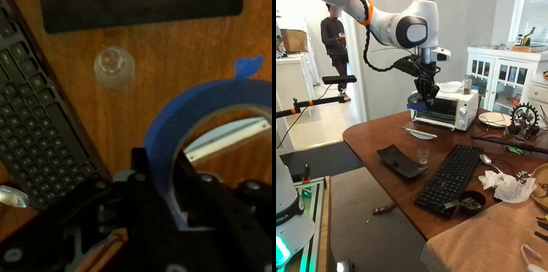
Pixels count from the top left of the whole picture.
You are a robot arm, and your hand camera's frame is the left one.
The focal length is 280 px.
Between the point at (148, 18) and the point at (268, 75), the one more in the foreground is the point at (148, 18).
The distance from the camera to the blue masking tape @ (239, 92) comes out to 6.0 in.
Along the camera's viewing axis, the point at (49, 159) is 16.9 in out.
